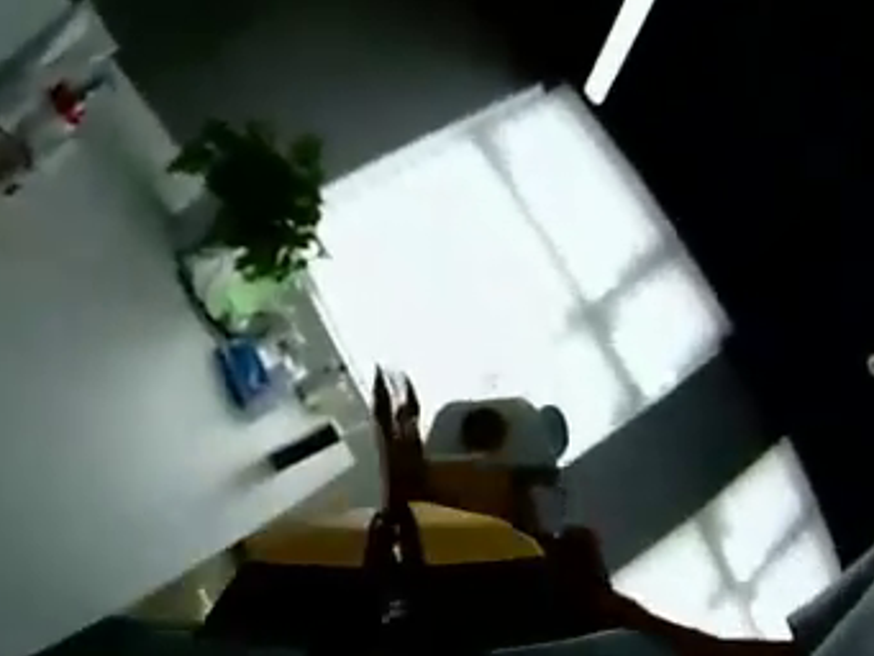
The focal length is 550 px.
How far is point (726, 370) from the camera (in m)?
2.54
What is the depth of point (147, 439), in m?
0.50
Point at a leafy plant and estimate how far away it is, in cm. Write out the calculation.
Position in the image: (267, 185)
Endpoints: (240, 271), (249, 125)
Span in pixels = sqrt((249 - 240)**2 + (271 - 125)**2) = 146 px
Physical span ~ 33.4 cm
Depth = focal length * physical span / span in pixels = 550 * 33.4 / 146 = 125.8 cm
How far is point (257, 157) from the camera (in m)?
1.15
